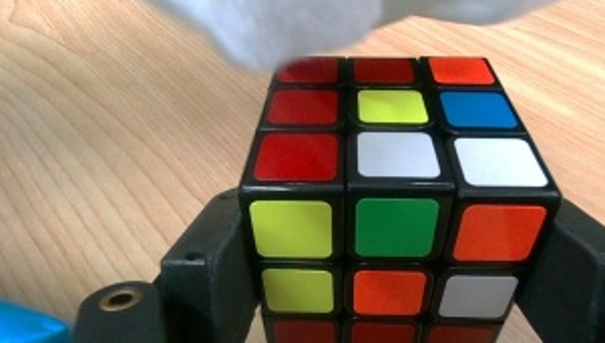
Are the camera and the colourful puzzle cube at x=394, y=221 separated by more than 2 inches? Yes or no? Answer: yes
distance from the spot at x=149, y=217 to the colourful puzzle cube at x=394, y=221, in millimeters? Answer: 123 millimeters
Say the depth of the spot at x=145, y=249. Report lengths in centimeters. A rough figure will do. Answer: 16 centimeters
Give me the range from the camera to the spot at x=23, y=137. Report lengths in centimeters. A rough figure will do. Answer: 21 centimeters
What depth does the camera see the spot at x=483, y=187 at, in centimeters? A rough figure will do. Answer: 7 centimeters
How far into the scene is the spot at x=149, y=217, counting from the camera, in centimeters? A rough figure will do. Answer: 17 centimeters
